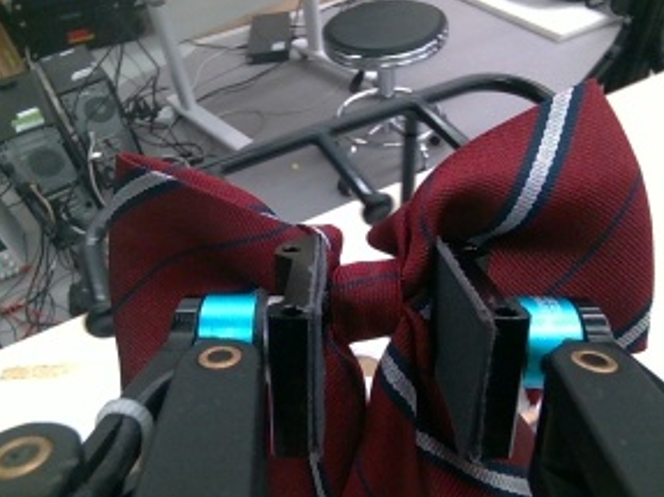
which one closer to camera, pixel (264, 58) or pixel (61, 179)?
=> Pixel (61, 179).
In this picture, how far from the camera is pixel (436, 21)?
=> 1.25 m.
Find the distance between pixel (86, 86) and the camera.
=> 1.40 m.
whats closer to the camera pixel (89, 176) or pixel (17, 33)
=> Pixel (89, 176).
How far is pixel (77, 109) from me, looking through this camera?
=> 1.41 m.
What's the distance between pixel (77, 109) and pixel (17, 33)?
=> 1.18 m.
